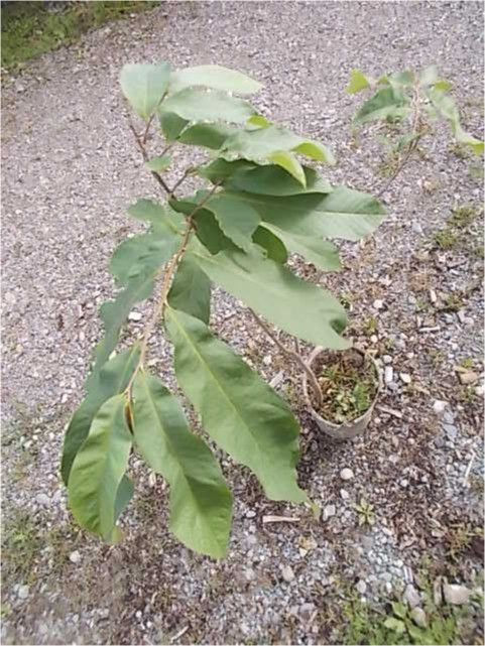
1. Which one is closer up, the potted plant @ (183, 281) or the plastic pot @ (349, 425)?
potted plant
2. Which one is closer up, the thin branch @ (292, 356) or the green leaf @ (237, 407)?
green leaf
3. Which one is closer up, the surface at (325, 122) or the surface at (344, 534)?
surface at (344, 534)
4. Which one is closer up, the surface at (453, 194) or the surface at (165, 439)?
surface at (165, 439)
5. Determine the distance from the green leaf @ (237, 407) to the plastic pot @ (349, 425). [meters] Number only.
0.64
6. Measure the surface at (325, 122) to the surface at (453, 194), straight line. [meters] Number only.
0.44
